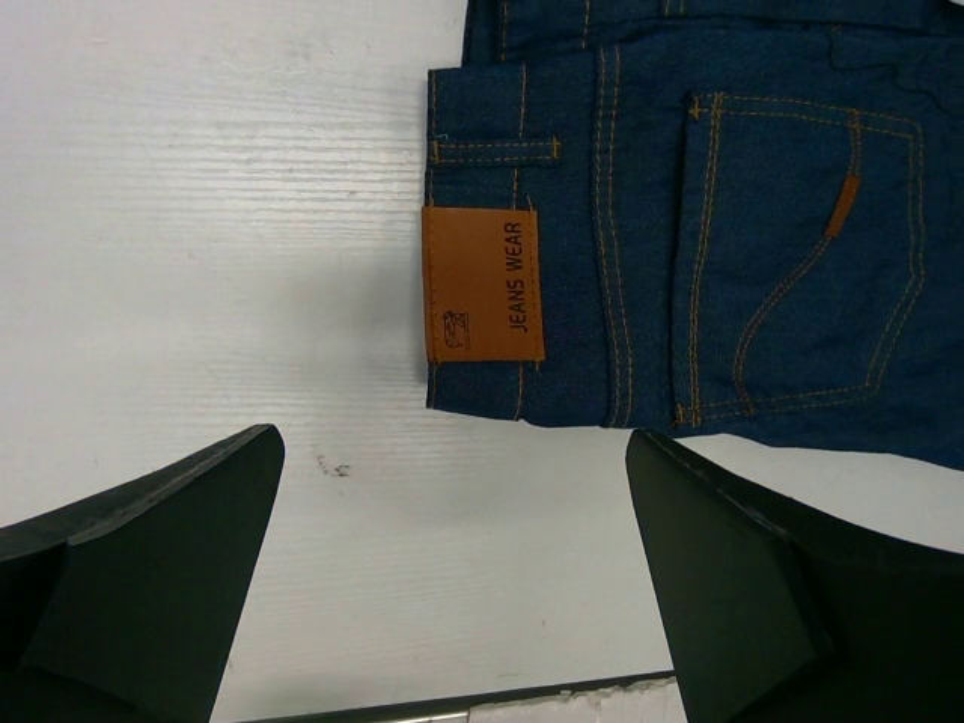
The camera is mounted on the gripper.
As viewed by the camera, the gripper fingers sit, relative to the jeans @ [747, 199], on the left.
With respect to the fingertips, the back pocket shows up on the right side of the frame.
